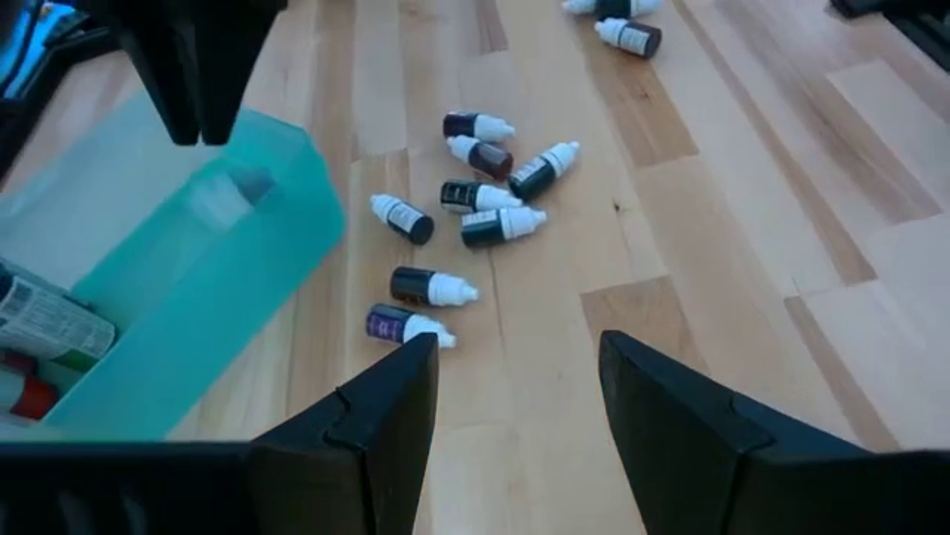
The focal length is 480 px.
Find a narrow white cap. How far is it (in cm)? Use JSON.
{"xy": [493, 128], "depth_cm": 31.1}
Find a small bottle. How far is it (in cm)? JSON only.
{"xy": [394, 210], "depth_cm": 28.8}
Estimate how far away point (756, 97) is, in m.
0.292
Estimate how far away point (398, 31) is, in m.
0.425
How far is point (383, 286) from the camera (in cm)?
28.2
